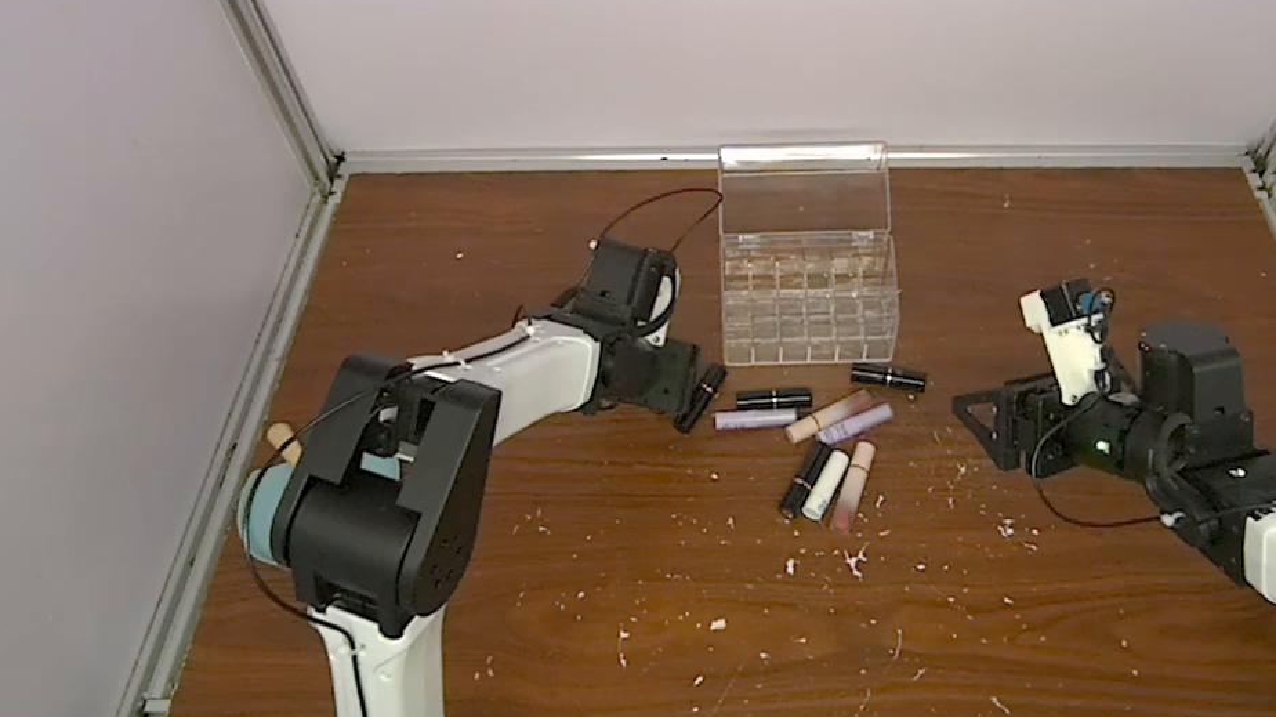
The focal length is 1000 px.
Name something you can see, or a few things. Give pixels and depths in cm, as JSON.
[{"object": "black lipstick", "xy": [815, 453], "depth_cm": 97.0}, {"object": "pink lip gloss tube", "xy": [856, 481], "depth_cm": 94.5}, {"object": "clear acrylic lipstick organizer", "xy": [808, 254], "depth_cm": 108.0}, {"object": "white lip balm tube", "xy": [830, 471], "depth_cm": 95.4}, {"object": "lilac lip tube", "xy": [872, 417], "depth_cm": 99.3}, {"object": "black lipstick", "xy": [863, 370], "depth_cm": 103.2}]
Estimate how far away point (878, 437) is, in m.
0.986
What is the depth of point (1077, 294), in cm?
76.3
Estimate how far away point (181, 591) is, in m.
0.950
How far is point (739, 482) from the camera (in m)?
0.967
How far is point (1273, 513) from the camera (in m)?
0.592
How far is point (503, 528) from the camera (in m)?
0.937
